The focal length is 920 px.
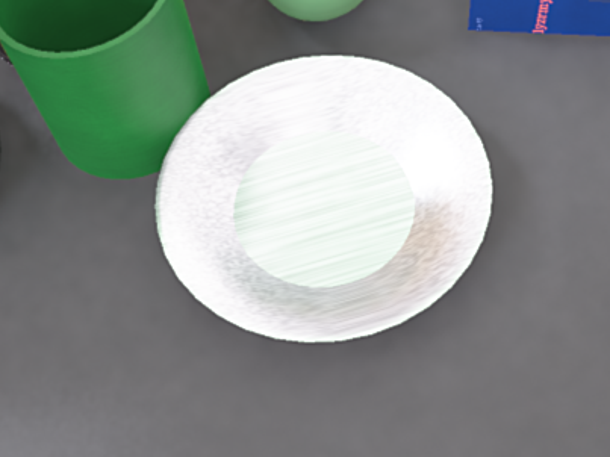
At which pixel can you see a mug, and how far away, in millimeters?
(88, 5), 455 millimeters

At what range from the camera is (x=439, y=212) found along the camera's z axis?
416mm

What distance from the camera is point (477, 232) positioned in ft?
1.300

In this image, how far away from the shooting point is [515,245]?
0.415m

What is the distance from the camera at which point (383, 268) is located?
0.410m

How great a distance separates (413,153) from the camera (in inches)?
17.14

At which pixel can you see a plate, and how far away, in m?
[323,198], 0.432 m

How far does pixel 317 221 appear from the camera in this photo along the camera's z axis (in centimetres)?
42.6

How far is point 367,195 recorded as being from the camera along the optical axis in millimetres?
431
